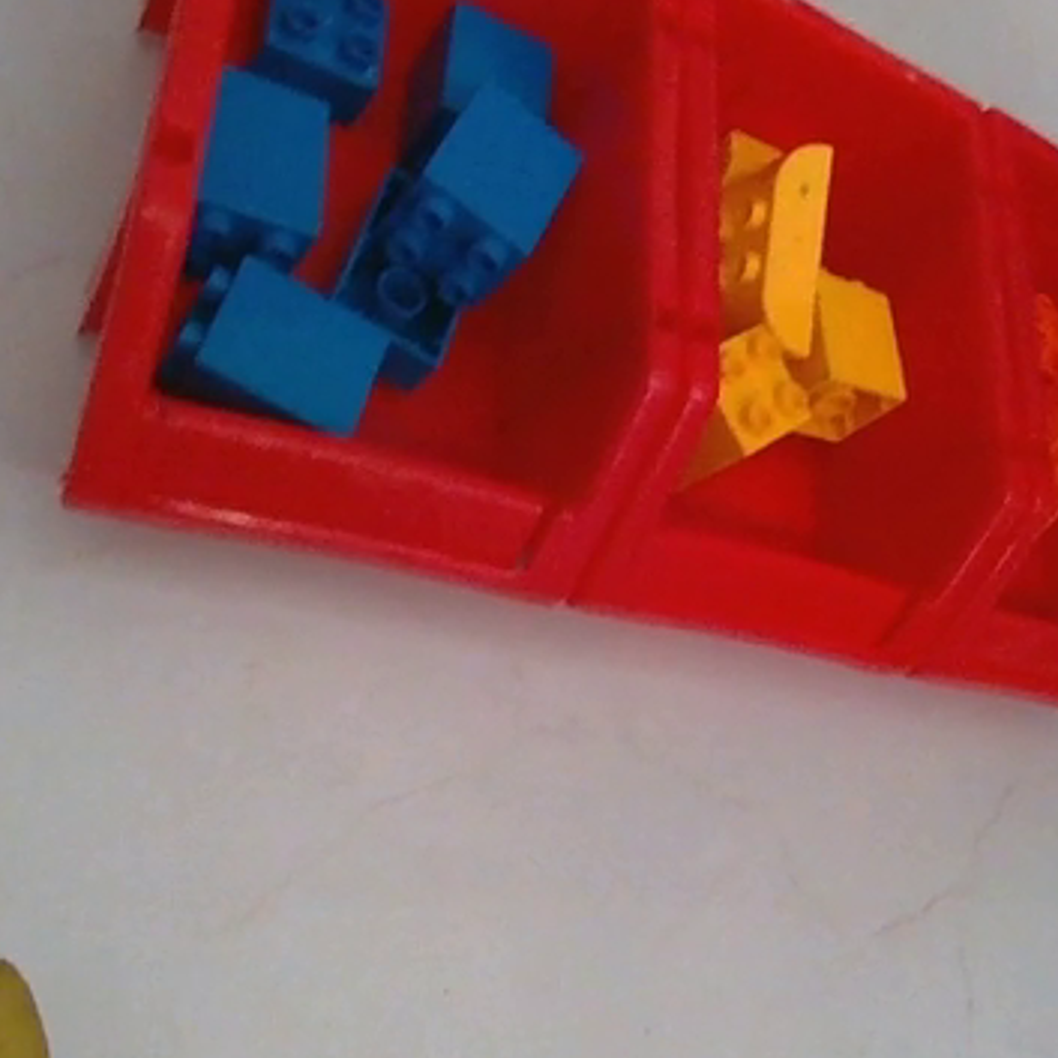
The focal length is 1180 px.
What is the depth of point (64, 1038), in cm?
23.8
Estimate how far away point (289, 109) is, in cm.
28.5
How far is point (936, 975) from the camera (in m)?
0.372
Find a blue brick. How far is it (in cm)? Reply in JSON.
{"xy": [322, 49], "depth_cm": 31.0}
